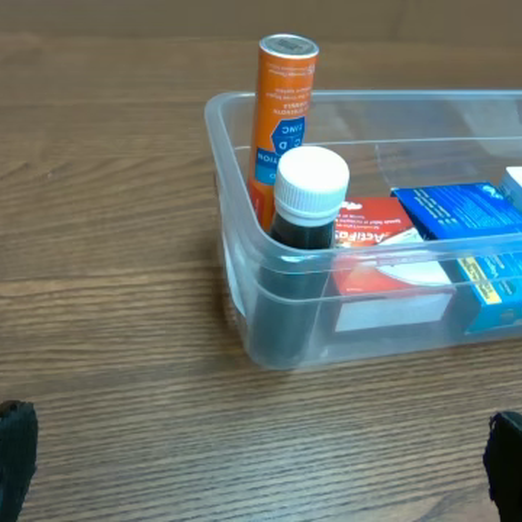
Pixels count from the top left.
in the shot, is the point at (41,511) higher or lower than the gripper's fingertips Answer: Lower
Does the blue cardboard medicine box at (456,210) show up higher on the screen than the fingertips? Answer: Yes
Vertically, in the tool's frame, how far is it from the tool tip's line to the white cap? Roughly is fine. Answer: Up 0.02 metres
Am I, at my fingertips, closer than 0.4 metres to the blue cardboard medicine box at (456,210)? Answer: Yes
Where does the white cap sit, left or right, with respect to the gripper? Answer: Right
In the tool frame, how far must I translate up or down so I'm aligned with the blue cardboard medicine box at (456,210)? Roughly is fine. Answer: Down 0.04 metres
